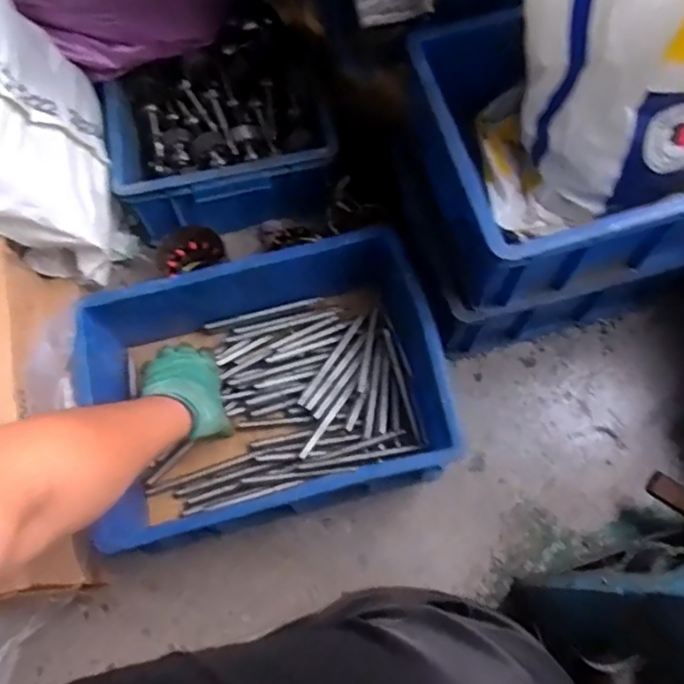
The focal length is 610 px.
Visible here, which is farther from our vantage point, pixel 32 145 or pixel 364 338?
pixel 364 338

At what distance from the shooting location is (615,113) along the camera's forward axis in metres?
0.575

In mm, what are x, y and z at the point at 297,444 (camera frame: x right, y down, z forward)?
(-56, 128, 767)

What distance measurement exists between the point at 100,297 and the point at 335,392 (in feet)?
1.007

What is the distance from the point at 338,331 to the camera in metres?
0.820

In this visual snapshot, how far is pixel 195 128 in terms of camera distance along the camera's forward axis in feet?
2.841

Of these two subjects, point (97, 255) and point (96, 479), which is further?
point (97, 255)

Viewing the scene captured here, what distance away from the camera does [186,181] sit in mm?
779

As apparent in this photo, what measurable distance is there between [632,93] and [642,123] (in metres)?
0.037

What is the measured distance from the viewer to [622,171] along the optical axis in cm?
63.0

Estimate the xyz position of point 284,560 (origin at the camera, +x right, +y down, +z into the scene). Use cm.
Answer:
(-7.2, 27.3, 76.2)

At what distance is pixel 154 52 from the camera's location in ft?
2.670

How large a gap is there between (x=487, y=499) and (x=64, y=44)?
0.774 m

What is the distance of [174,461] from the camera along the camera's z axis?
775 mm

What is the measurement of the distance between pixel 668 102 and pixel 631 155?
0.216 feet

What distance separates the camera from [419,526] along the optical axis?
2.469ft

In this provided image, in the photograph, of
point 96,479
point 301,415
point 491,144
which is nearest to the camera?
point 96,479

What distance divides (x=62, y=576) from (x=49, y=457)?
0.260m

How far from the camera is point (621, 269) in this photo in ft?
2.290

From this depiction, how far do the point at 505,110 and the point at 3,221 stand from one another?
594 mm

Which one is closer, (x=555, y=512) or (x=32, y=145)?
(x=32, y=145)

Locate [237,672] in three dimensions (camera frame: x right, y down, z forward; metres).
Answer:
(-0.060, 0.188, 0.346)

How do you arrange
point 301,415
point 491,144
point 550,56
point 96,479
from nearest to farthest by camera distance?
point 96,479
point 550,56
point 491,144
point 301,415
